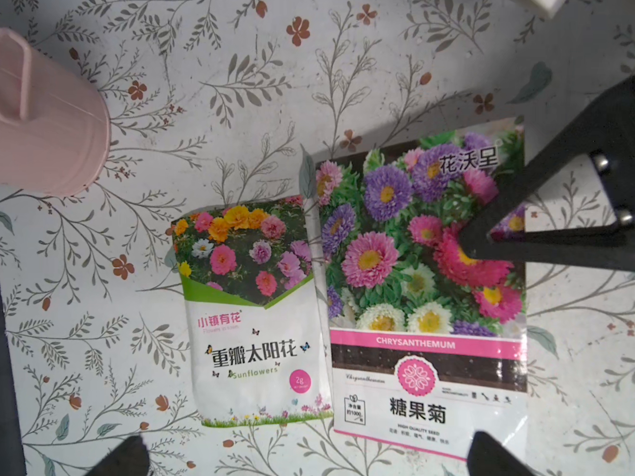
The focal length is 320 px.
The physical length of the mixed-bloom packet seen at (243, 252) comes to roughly 0.149 meters.
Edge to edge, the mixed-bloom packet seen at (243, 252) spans 0.097 meters.
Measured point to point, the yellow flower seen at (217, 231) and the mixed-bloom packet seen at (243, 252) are 0.023 meters apart.
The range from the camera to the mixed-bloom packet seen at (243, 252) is 0.229 meters.
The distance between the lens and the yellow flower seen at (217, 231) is 0.230 meters.
